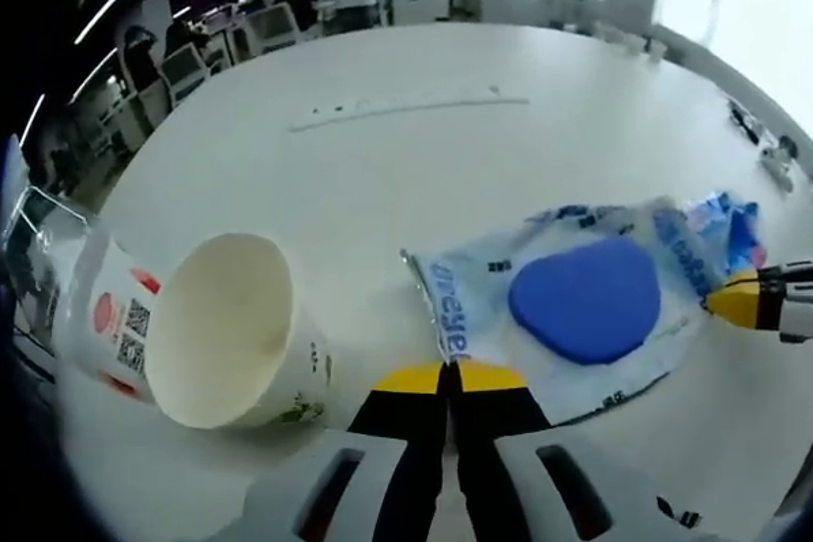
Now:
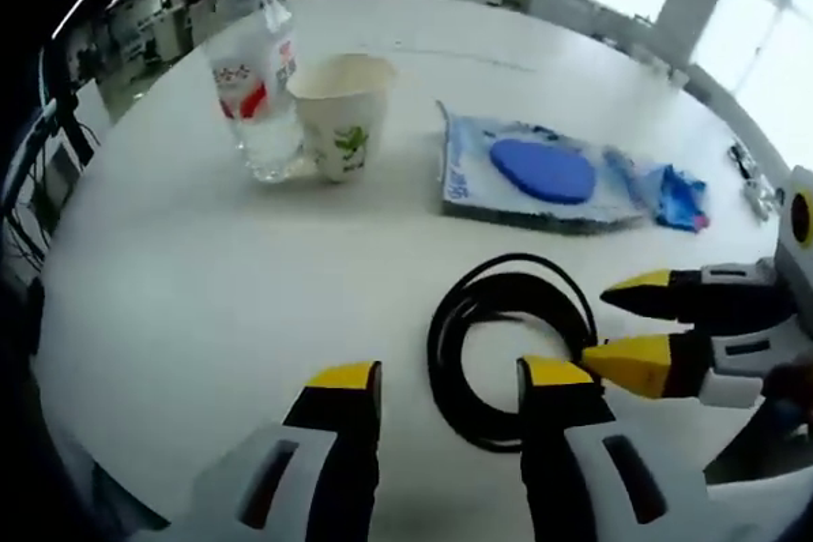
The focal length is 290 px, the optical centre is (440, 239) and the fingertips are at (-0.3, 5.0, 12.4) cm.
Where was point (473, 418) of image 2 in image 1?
out of view
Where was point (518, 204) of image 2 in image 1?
[568, 396]
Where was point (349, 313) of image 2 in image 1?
out of view
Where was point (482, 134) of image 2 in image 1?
[488, 271]
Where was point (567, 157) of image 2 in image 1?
[615, 254]
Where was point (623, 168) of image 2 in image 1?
[681, 239]
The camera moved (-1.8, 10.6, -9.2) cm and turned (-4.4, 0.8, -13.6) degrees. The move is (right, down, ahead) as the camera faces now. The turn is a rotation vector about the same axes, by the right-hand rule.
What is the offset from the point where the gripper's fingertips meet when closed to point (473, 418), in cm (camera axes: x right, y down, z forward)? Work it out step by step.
In image 1: out of view, so can't triangulate
Depth by eye ≈ 13.1 cm
Right of the camera ≈ 1.7 cm
Down from the camera ≈ 9.4 cm
From the fingertips = (right, down, depth) − fingertips = (1.7, 9.4, 13.1) − (-0.3, 5.0, 12.4) = (2.0, 4.4, 0.7) cm
If I closed now, would that point be between the fingertips? no
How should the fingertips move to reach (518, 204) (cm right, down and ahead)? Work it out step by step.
In image 1: (568, 396)
Lens distortion: too large to triangulate
Depth by eye ≈ 21.3 cm
Right of the camera ≈ 5.9 cm
Down from the camera ≈ -2.6 cm
From the fingertips = (right, down, depth) − fingertips = (5.9, -2.6, 21.3) − (-0.3, 5.0, 12.4) = (6.2, -7.6, 8.9) cm
If I closed now, would that point be between the fingertips? no
